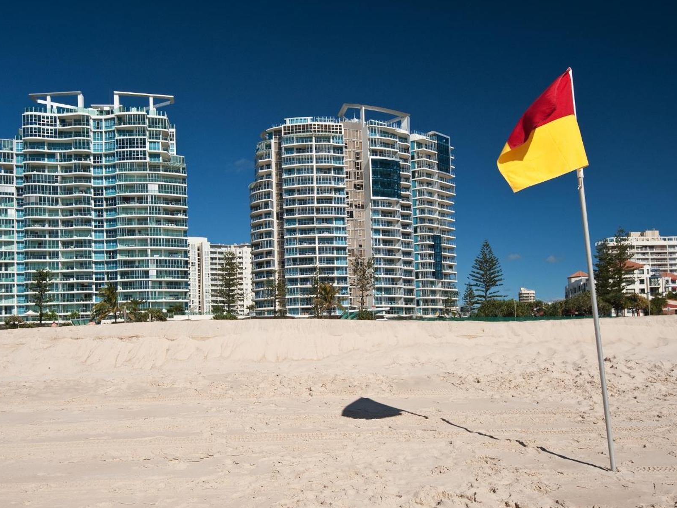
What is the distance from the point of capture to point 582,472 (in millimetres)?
7469

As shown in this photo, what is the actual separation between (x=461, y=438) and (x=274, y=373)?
8349mm

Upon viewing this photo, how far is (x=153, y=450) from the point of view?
892cm

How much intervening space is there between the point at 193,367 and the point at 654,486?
14761 millimetres

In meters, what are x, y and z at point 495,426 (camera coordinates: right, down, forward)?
(2.88, 3.17, 10.35)

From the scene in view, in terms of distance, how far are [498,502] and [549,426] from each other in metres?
4.28

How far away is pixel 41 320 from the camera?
70.5 m

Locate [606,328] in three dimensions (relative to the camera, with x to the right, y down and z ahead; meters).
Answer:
(11.86, 3.29, 25.12)

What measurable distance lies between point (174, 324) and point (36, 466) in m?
21.3

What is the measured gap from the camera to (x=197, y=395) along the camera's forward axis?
14.0 meters

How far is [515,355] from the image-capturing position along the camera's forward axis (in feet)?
61.0

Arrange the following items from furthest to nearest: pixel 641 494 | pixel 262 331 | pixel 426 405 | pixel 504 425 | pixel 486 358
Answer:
pixel 262 331
pixel 486 358
pixel 426 405
pixel 504 425
pixel 641 494

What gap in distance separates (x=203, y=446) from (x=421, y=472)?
12.2 ft

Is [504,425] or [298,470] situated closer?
[298,470]

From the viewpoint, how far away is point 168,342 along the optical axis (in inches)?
864

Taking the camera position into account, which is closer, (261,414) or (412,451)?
(412,451)

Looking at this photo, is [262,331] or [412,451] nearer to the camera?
[412,451]

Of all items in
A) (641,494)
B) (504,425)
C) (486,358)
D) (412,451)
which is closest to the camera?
(641,494)

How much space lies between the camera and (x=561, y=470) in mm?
7575

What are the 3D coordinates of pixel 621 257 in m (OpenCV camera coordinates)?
(33.84, 0.45, 67.92)

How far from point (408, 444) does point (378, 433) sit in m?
0.90

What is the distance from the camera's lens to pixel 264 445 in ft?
29.8

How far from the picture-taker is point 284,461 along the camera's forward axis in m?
8.14
